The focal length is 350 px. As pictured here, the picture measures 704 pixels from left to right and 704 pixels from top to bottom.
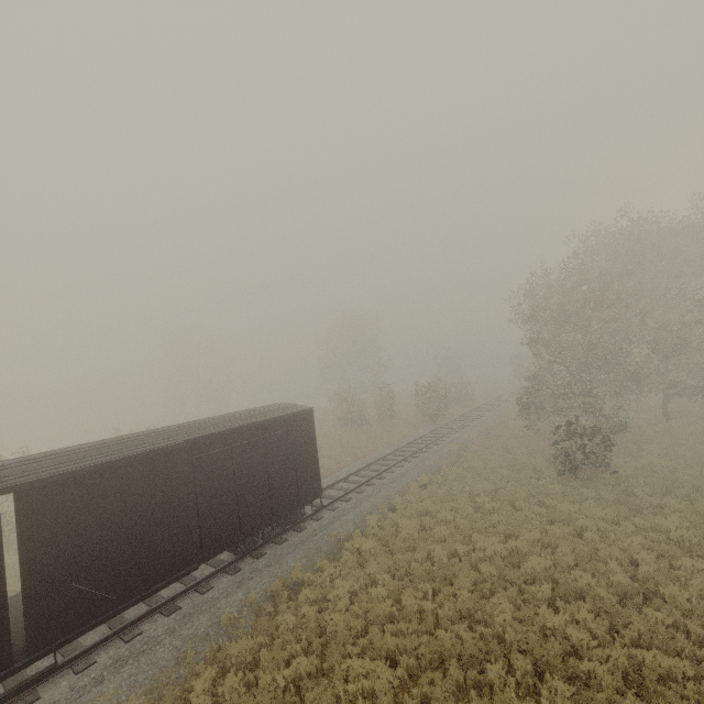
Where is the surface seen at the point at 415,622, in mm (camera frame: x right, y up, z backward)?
(1671, -7132, -9297)

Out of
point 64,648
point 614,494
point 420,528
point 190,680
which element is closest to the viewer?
point 190,680

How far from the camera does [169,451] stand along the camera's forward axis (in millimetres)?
9883

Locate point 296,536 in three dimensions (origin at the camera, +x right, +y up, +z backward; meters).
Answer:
(-2.16, -7.17, -13.70)

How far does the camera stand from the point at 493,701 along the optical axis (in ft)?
22.6

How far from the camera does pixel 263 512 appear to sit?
479 inches

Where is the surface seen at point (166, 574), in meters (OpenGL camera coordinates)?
(-4.98, -5.99, -9.46)

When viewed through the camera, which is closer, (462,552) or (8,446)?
(462,552)

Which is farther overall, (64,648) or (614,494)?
(614,494)

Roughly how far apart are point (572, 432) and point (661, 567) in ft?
26.4

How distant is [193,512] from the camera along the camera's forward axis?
1021cm

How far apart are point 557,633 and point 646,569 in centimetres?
362

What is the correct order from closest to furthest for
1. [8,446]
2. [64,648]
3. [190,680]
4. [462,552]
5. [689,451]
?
[190,680] < [64,648] < [462,552] < [689,451] < [8,446]

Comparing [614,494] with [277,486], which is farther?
[614,494]

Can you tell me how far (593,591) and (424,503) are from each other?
24.2 ft

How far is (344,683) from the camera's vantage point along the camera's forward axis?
7871mm

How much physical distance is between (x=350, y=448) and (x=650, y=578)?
20399mm

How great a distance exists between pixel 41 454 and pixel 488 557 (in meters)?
13.5

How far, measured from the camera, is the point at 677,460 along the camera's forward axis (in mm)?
17344

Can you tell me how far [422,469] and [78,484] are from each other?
16.6 metres

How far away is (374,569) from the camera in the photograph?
11.4 m

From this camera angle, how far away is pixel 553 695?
22.3 ft
